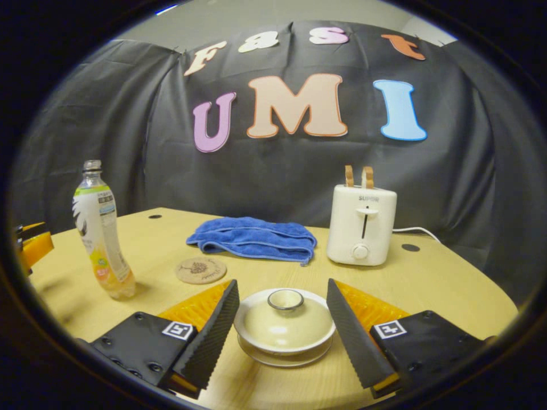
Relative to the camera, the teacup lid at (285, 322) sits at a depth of 117 millimetres.
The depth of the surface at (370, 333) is 59 millimetres.
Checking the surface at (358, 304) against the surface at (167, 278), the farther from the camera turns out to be the surface at (167, 278).
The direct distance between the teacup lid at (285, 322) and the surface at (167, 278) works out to 251 millimetres.
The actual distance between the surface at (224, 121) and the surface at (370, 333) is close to 889 millimetres.
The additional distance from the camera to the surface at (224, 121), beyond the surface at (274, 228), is 243 millimetres.
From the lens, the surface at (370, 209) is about 306 millimetres away.
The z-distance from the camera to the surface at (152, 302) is 188 millimetres.
